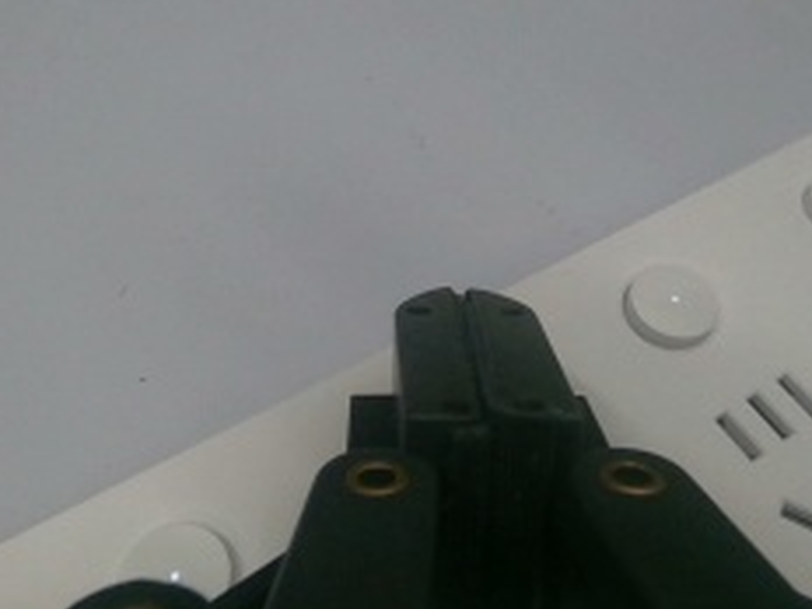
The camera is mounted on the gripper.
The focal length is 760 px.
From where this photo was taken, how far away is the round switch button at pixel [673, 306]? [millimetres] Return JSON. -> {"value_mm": 123}
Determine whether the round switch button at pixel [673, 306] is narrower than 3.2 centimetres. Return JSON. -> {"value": true}
